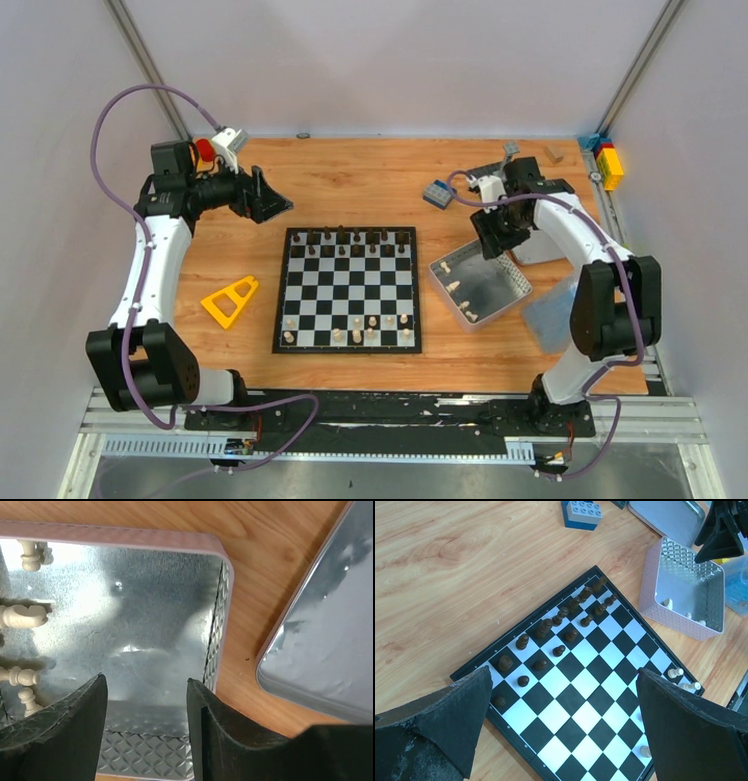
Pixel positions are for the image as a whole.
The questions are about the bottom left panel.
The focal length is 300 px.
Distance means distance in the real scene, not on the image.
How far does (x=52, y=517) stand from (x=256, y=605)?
0.147 meters

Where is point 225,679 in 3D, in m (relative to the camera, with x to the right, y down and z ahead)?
(0.031, 0.031, 0.240)

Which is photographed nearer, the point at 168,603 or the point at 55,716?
the point at 55,716

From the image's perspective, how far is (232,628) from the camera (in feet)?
0.723

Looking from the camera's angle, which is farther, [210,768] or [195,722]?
[195,722]

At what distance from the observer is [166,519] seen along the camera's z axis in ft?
0.608

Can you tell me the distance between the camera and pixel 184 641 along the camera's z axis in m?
0.221

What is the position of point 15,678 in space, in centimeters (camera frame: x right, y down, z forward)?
(-13.1, 2.8, 21.5)

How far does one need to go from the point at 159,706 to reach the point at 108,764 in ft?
0.203

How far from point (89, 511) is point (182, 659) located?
0.120m

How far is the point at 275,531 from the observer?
0.625 ft

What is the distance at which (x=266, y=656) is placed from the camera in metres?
0.226

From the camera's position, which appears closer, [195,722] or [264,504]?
[195,722]

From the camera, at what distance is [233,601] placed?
21.1 cm

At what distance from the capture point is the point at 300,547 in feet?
0.642

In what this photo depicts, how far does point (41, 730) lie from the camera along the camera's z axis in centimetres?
7.7

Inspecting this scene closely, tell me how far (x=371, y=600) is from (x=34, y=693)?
10.17 inches
